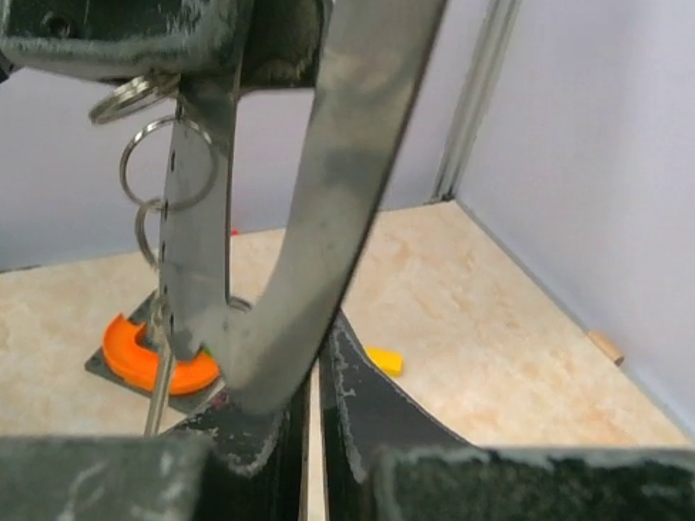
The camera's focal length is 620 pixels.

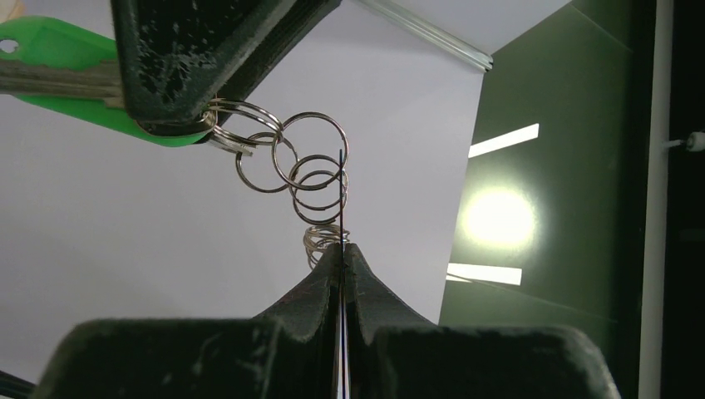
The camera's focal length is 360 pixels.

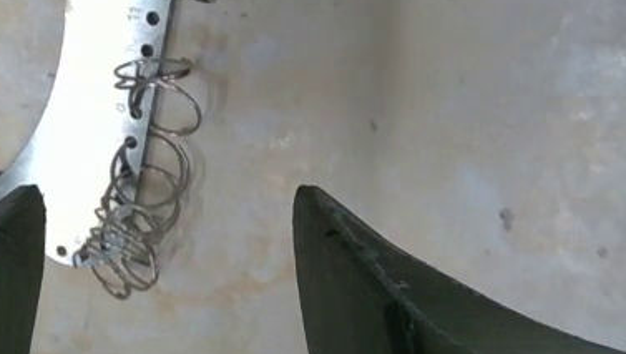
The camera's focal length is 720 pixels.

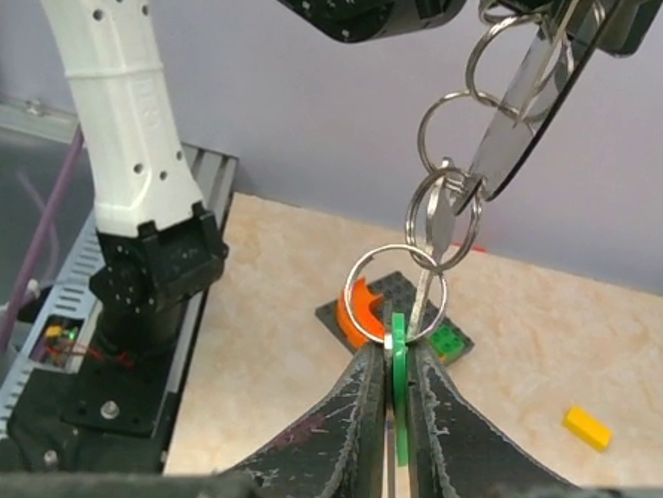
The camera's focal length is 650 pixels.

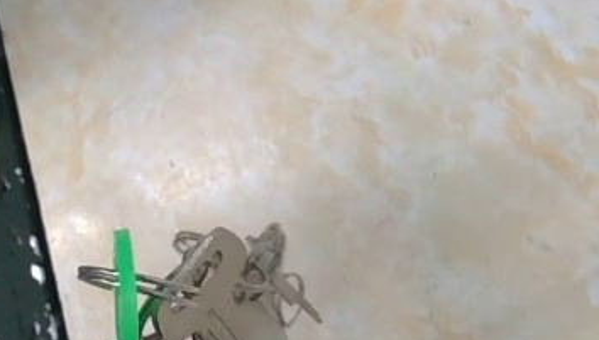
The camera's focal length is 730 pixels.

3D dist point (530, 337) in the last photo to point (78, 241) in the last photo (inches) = 8.8
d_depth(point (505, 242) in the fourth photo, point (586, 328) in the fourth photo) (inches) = 4.7
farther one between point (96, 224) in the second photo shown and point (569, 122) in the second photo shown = point (569, 122) in the second photo shown
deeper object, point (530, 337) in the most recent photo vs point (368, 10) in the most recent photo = point (368, 10) in the most recent photo
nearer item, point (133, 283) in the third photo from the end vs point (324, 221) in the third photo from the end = point (324, 221) in the third photo from the end
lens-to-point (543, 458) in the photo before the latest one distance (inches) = 24.2
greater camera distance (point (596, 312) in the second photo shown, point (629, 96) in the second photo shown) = point (629, 96) in the second photo shown
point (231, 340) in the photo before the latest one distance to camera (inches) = 24.9
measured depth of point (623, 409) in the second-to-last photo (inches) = 27.4
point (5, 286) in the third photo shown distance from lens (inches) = 4.3
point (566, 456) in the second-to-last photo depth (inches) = 24.6
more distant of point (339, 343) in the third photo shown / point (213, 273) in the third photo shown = point (213, 273) in the third photo shown
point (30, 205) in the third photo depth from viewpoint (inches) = 5.1
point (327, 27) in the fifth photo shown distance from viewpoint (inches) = 16.2
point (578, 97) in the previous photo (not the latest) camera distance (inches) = 29.6
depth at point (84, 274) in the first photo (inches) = 28.9
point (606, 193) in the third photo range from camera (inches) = 8.1
